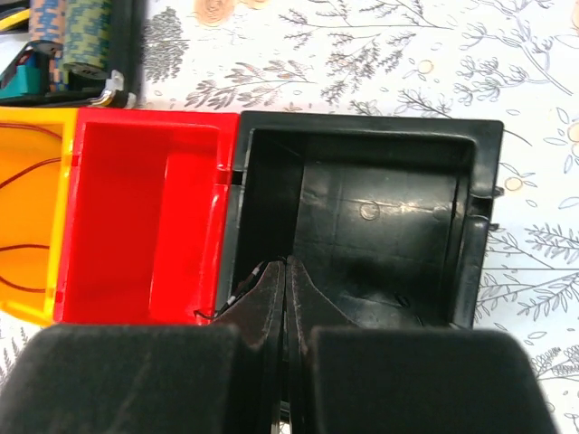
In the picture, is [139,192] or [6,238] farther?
[6,238]

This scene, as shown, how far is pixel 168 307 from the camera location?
0.291 m

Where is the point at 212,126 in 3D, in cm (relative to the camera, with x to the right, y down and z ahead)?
(-4.1, -5.0, 18.9)

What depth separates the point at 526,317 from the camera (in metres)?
0.200

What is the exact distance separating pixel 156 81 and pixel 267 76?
0.350 ft

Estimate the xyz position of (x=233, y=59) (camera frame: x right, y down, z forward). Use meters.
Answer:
(-0.044, -0.126, 0.276)

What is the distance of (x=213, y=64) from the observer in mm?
282

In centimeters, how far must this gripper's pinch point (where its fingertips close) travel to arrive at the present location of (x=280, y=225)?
7.7

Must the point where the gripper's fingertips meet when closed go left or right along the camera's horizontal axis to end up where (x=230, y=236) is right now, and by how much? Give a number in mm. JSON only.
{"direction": "left", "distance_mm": 29}

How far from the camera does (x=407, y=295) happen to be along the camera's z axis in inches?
8.73

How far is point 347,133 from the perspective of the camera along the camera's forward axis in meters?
0.162

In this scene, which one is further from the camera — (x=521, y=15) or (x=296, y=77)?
(x=296, y=77)

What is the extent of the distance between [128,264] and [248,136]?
15.7 cm

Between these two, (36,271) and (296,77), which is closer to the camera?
(296,77)

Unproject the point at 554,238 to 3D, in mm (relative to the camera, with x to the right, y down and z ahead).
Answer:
(147, 10, 196)

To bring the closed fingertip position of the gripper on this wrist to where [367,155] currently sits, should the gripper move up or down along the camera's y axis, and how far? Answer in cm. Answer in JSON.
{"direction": "up", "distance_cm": 5.6}

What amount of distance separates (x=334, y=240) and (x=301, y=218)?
27mm

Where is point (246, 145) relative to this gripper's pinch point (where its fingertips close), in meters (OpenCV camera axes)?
(-0.020, -0.057, 0.030)

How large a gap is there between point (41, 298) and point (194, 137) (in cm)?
21.1

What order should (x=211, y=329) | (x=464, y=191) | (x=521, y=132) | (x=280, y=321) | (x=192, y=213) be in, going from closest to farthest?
(x=211, y=329), (x=280, y=321), (x=464, y=191), (x=521, y=132), (x=192, y=213)

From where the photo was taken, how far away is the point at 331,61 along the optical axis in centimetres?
24.6

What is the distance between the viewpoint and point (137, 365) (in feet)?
0.104

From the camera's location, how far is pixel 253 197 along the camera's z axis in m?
0.187

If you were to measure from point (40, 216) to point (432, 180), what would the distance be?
0.333 metres

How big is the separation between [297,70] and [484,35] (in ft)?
0.394

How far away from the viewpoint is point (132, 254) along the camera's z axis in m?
0.274

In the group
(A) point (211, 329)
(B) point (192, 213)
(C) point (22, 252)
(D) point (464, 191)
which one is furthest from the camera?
(C) point (22, 252)
